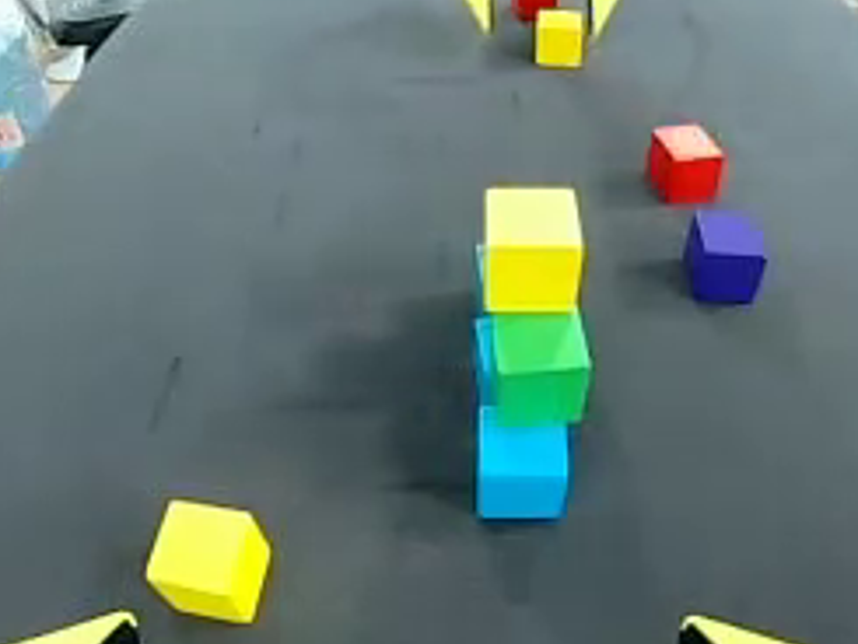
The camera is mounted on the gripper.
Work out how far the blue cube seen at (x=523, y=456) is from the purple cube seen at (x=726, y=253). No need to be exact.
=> 141 millimeters
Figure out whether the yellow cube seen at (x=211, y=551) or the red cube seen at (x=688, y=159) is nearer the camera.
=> the yellow cube
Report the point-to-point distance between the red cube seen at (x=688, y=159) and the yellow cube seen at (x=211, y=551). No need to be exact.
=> 293 millimeters
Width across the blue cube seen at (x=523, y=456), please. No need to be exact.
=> 31 millimeters
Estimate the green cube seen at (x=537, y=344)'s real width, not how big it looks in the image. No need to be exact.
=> 31 millimeters
